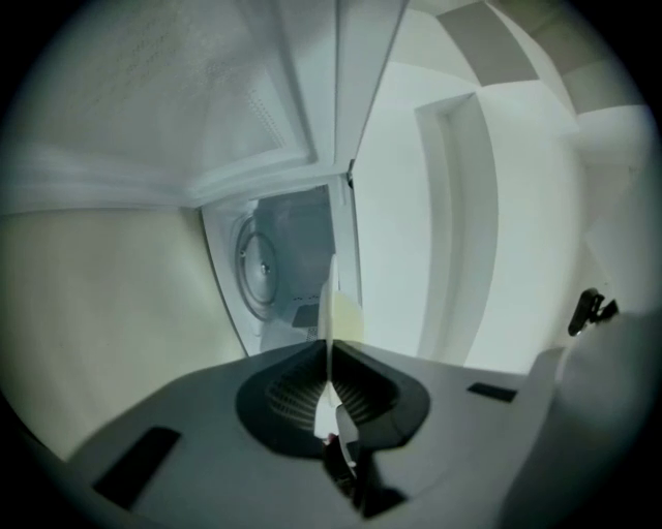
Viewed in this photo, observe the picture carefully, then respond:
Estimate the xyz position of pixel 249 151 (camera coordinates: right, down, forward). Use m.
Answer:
(-0.079, -0.110, 0.123)

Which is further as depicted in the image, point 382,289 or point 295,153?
point 382,289

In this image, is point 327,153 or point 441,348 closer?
point 327,153

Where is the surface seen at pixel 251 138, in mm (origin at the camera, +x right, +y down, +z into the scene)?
(-68, -108, 104)

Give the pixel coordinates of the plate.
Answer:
(328, 306)

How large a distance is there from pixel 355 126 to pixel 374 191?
410 millimetres

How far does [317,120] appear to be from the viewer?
0.088m

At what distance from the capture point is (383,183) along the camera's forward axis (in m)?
0.453

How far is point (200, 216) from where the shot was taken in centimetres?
21.4

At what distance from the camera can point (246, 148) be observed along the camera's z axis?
11.6 cm

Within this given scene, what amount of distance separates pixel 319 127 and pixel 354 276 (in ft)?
0.602

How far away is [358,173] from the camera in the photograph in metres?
0.446

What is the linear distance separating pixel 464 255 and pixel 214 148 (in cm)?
73.8

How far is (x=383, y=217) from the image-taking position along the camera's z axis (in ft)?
1.583

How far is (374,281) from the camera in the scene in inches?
21.33

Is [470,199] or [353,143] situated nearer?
[353,143]

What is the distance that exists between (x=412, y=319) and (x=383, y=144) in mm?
667

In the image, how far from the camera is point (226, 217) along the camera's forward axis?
0.235 meters
